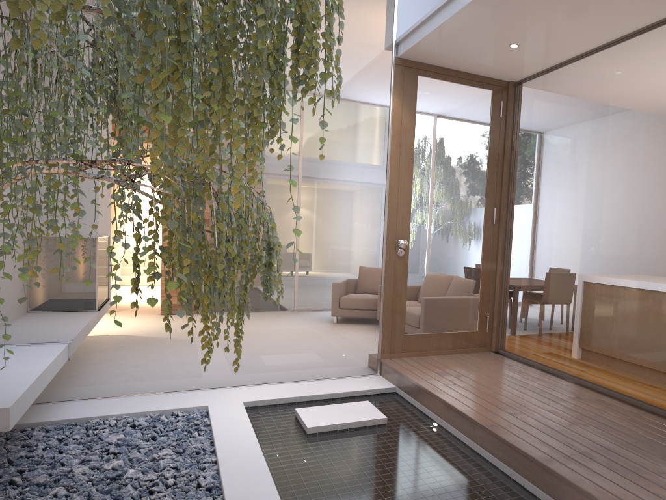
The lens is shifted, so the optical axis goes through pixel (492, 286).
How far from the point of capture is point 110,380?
367 centimetres

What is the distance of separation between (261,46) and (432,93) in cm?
350

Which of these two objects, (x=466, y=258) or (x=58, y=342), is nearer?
(x=58, y=342)

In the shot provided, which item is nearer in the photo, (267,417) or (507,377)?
(267,417)

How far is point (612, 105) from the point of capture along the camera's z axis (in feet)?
12.6

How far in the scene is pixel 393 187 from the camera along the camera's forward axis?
14.7ft

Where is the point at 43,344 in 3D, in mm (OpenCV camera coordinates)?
(-2805, 361, 3465)

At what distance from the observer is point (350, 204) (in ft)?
14.2

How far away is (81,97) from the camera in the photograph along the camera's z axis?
222 centimetres

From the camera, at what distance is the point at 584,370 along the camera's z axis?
13.3 feet

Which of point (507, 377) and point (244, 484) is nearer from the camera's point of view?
point (244, 484)

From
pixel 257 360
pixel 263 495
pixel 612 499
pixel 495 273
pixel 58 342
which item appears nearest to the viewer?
pixel 612 499

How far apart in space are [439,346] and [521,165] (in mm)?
1739

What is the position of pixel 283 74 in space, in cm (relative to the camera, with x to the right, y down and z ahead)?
(-57, -58, 150)

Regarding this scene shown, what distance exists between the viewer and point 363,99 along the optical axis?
14.1 ft

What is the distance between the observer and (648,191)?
3.53m

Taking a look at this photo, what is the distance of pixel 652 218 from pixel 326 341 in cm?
262

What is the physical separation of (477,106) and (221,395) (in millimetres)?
3077

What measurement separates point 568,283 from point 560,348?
20.5 inches

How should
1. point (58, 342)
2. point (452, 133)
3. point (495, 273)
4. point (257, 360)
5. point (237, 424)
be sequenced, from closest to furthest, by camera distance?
point (237, 424)
point (58, 342)
point (257, 360)
point (452, 133)
point (495, 273)

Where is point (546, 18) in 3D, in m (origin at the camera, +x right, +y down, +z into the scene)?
(0.35, -1.72, 3.51)

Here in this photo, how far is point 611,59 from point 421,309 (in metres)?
2.45

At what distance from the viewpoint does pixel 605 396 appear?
3.85 metres
